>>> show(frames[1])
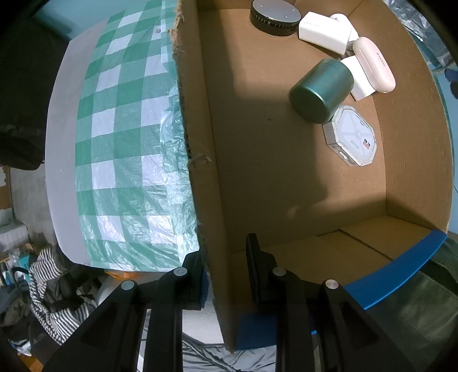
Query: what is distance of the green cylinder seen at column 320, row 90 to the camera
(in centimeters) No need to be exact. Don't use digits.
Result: Eleven centimetres
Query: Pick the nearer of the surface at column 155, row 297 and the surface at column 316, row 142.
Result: The surface at column 155, row 297
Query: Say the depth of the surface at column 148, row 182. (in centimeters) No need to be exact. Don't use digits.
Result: Nineteen centimetres
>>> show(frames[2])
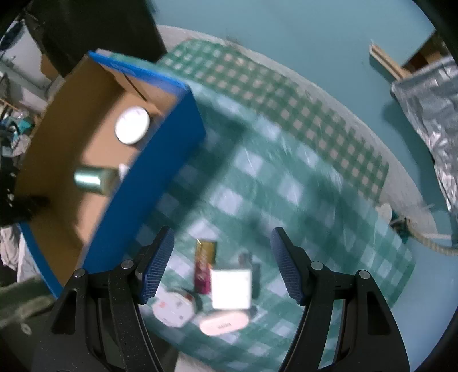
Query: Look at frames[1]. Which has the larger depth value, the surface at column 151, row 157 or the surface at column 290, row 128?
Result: The surface at column 151, row 157
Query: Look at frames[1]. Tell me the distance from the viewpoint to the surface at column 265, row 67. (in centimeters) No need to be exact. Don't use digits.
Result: Fifteen centimetres
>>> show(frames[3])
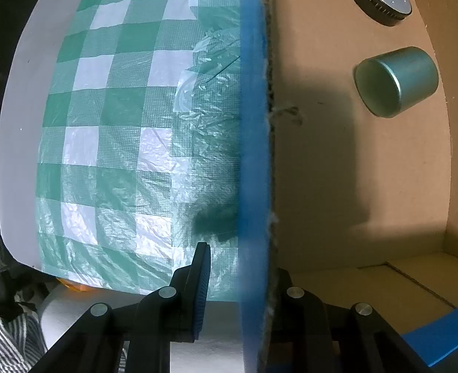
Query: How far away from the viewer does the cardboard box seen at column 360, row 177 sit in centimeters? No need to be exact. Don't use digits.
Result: Seventeen centimetres
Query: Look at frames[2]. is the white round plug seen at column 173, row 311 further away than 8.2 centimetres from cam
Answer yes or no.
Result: Yes
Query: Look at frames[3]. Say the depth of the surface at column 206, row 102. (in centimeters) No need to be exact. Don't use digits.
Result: Seventeen centimetres
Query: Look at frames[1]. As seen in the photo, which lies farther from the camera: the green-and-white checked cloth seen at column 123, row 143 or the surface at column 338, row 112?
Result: The green-and-white checked cloth seen at column 123, row 143
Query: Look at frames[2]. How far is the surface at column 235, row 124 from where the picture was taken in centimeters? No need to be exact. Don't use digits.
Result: Twenty-four centimetres
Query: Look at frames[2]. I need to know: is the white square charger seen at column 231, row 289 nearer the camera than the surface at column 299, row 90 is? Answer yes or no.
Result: Yes
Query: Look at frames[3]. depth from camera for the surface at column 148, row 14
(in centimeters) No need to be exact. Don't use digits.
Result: Seventeen centimetres
